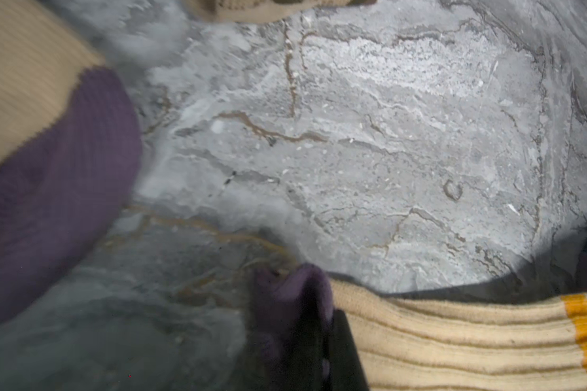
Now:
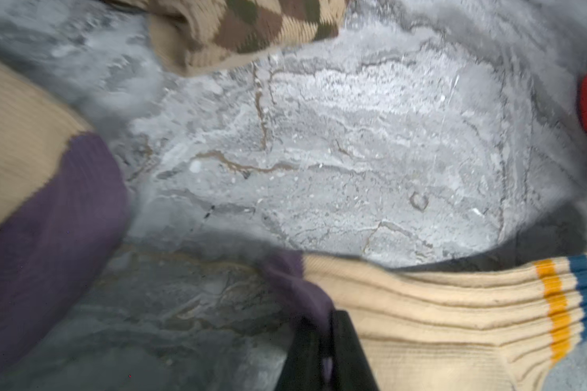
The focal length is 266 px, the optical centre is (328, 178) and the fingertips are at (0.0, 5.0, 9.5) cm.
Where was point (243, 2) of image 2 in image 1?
out of view
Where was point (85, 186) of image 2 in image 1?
[96, 126]
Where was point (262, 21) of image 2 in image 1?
out of view
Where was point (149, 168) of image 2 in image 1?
[167, 123]
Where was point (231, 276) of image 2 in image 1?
[251, 250]
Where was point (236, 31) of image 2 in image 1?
out of view
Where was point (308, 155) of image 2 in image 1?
[339, 128]
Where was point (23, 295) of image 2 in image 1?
[20, 247]
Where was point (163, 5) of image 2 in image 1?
out of view
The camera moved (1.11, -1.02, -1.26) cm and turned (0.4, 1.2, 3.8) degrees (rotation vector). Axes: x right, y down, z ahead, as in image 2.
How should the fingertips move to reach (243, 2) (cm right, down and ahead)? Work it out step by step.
Match in image 1: out of view, so can't triangulate
Estimated depth ~ 10.5 cm
Right of the camera ~ -3.3 cm
Down from the camera ~ -6.5 cm
Offset = (right, down, depth) - fingertips = (-3.3, -6.5, 10.5) - (0.0, 5.0, 9.5) = (-3.3, -11.5, 1.0) cm
Is that point where the fingertips would close? no
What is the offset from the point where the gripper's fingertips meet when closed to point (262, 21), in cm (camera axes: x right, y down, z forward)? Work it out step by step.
Match in image 1: out of view, so can't triangulate
Estimated depth ~ 11.1 cm
Right of the camera ~ -2.8 cm
Down from the camera ~ -6.1 cm
Offset = (right, down, depth) - fingertips = (-2.8, -6.1, 11.1) - (0.0, 5.0, 9.5) = (-2.8, -11.1, 1.6) cm
Is that point where the fingertips would close? no
